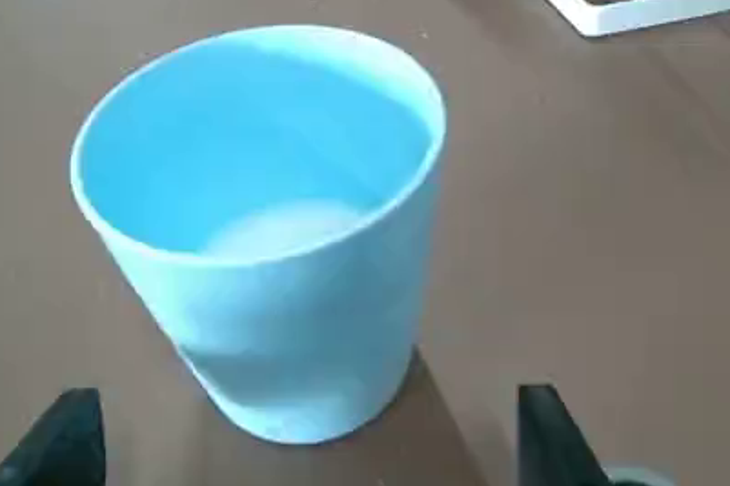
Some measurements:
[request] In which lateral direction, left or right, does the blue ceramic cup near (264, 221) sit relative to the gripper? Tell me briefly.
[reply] From what I can see, left.
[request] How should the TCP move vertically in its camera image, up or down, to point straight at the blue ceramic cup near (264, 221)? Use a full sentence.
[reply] Head up to aim at the blue ceramic cup near (264, 221).
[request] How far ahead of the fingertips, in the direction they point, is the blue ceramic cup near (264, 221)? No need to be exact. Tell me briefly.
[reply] About 4 centimeters along the axis.
